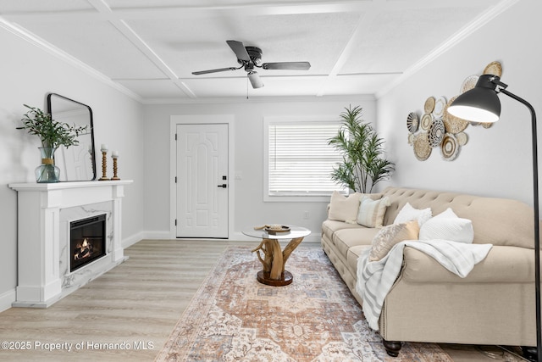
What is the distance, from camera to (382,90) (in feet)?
13.9

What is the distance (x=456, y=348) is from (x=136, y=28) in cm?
350

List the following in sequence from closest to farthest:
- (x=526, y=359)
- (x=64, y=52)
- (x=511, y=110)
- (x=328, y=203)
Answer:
1. (x=526, y=359)
2. (x=511, y=110)
3. (x=64, y=52)
4. (x=328, y=203)

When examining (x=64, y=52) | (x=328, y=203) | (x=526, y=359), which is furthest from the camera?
(x=328, y=203)

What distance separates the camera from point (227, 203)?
185 inches

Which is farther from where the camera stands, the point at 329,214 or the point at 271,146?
the point at 271,146

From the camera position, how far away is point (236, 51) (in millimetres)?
2381

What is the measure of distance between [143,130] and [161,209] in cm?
141

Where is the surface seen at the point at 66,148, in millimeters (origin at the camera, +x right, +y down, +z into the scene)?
(-2207, -347, 2955)

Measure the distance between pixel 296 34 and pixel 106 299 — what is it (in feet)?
9.82

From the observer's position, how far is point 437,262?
1.62m

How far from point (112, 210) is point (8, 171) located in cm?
127

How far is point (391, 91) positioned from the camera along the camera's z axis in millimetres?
4012

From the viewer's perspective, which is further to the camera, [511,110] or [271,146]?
[271,146]

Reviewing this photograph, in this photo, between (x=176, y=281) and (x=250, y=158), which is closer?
(x=176, y=281)

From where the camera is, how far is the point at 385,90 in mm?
4141

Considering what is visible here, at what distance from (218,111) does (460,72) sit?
11.2 ft

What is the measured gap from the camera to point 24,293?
238 cm

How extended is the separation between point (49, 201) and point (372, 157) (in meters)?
3.78

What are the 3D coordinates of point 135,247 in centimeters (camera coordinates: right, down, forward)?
(-210, 103, 425)

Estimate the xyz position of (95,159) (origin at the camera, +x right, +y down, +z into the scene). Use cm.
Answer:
(-223, -27, 347)

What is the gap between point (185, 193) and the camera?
15.6 feet

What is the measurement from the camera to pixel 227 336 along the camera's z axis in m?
1.91
